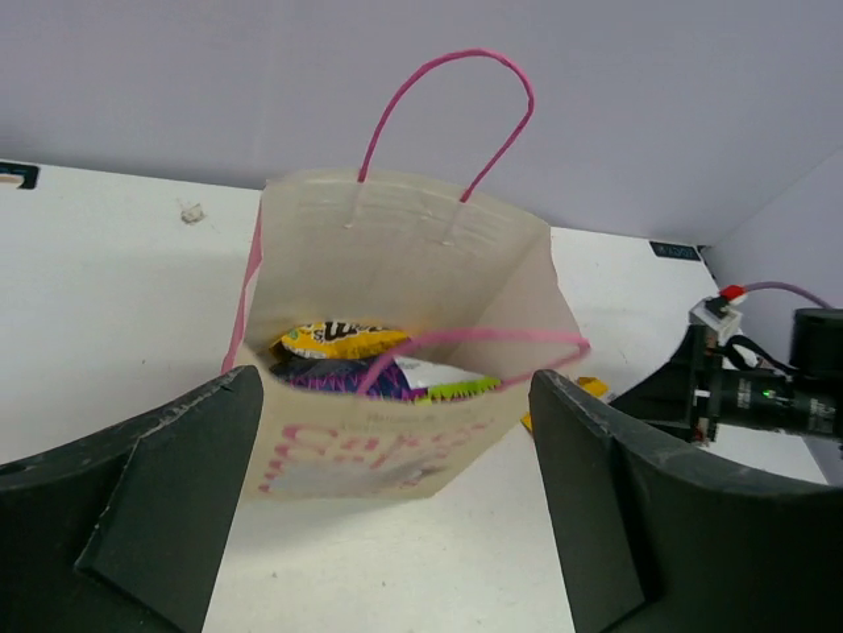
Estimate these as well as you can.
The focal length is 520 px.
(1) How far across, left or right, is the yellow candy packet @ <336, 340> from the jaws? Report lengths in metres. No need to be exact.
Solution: 0.06 metres to the left to line up with the yellow candy packet @ <336, 340>.
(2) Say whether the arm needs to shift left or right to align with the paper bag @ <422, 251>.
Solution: Right, that's it.
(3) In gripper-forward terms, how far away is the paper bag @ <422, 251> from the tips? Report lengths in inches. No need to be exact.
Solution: 8 inches more.
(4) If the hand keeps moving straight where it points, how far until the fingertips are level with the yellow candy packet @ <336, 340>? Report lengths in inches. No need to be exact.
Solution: Around 7 inches to go.
